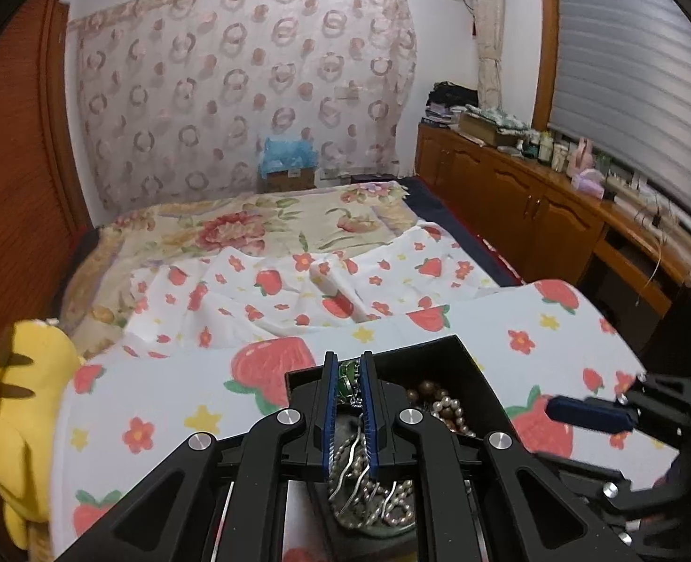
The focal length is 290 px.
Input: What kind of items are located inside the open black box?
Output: Beaded jewellery
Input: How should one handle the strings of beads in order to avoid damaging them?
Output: Lift gently, without pulling or tangling
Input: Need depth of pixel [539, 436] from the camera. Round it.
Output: Approximately 18 centimeters
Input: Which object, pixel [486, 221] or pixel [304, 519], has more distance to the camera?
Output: Pixel [486, 221]
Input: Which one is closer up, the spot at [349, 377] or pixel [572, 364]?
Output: The spot at [349, 377]
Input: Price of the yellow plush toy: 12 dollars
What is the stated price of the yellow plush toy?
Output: The stated price of the yellow plush toy is 12 dollars.
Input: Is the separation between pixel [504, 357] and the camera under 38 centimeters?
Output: Yes
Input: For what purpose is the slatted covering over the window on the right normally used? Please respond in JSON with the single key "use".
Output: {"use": "blocking light and providing privacy"}
